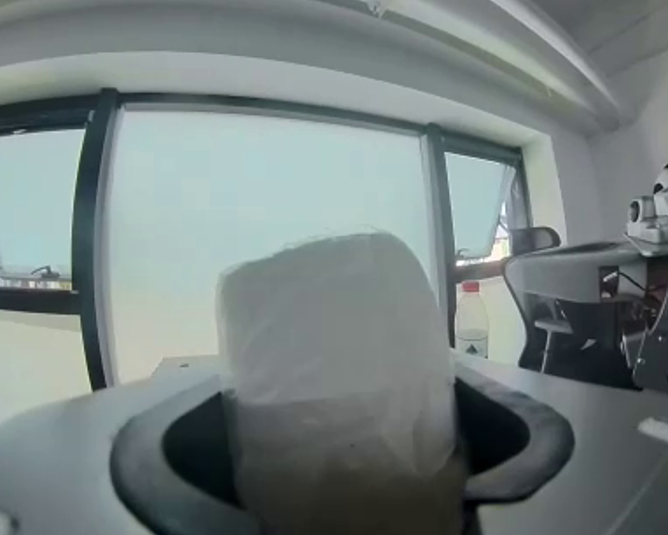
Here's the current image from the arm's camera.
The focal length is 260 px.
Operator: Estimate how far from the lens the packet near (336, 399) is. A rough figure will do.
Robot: 8 cm
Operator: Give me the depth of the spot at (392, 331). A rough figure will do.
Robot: 9 cm
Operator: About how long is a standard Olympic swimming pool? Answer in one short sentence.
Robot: An Olympic swimming pool is 50 metres long.
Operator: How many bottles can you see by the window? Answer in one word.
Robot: One
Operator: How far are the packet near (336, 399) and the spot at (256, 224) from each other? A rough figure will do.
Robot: 112 cm
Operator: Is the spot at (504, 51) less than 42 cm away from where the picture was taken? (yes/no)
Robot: no
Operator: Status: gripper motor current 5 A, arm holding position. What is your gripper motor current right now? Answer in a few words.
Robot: 5 A
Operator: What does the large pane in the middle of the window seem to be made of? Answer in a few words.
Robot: Frosted or translucent glass
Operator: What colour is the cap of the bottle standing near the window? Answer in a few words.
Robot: Red
